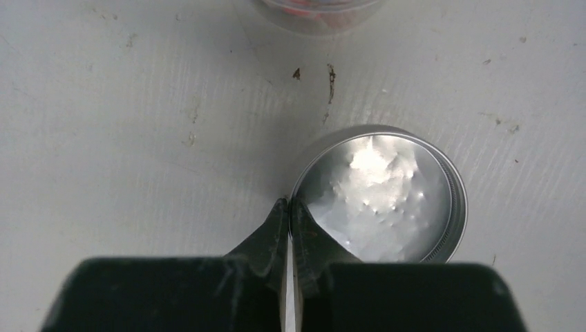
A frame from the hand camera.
Find the real distance, not the image one, between the point at (301, 121) and the point at (343, 175). I need it in mm. A rough figure will do. Number only.
33

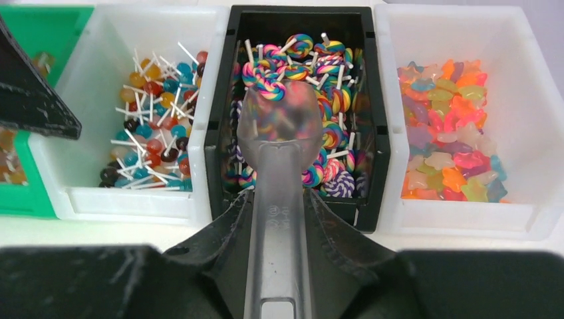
Find the real distance, not the image one, between the point at (336, 92) and the point at (152, 23). I need it in mm. A rough figure will do. Number only.
182

